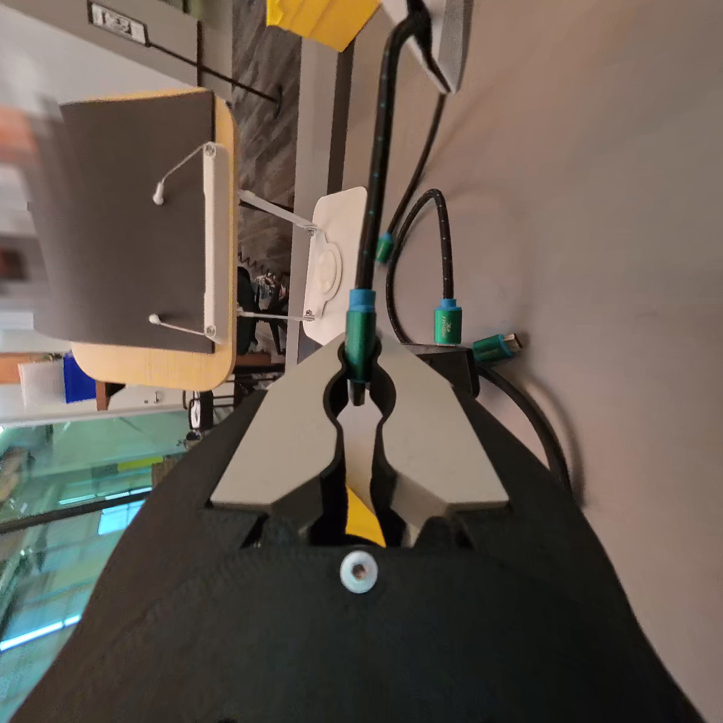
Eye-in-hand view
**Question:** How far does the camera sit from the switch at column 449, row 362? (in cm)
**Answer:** around 22.2 cm

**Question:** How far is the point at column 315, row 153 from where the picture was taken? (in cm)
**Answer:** around 50.5 cm

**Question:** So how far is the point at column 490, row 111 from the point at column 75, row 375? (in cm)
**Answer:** around 170.9 cm

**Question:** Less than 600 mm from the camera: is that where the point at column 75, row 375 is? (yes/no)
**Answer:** no

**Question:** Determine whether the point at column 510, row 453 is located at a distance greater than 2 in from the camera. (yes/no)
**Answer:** yes

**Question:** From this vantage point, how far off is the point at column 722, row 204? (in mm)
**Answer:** around 149 mm

